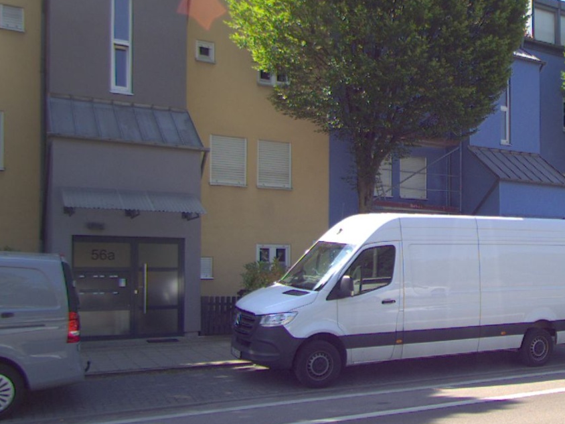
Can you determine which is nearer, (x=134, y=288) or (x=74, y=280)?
(x=74, y=280)

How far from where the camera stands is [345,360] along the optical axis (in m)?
9.97

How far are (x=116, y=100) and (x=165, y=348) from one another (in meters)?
6.15

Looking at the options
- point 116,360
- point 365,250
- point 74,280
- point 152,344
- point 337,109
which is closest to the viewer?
point 74,280

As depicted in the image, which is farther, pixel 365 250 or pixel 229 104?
pixel 229 104

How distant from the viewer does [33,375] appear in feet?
28.6

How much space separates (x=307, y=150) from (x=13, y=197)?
23.7 ft

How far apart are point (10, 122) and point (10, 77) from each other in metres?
0.97

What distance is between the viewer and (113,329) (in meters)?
14.5

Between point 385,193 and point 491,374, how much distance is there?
10.4 meters

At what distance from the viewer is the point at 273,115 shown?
61.3 ft

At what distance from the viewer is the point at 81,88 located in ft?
52.3

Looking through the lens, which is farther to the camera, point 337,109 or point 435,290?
point 337,109

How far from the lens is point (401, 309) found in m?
10.4

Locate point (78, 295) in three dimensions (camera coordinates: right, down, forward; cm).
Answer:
(-249, 102, 893)

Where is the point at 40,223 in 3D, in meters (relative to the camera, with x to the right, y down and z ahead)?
(-5.37, 0.29, 16.54)

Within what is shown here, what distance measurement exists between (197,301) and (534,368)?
7.58 metres

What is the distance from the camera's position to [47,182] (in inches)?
652

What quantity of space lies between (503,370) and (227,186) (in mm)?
9717

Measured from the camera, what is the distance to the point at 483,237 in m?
11.0

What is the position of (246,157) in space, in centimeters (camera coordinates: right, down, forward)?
(-89, -140, 1836)

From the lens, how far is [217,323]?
1516 centimetres

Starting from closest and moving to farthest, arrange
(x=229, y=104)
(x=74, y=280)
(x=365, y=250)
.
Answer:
(x=74, y=280) < (x=365, y=250) < (x=229, y=104)
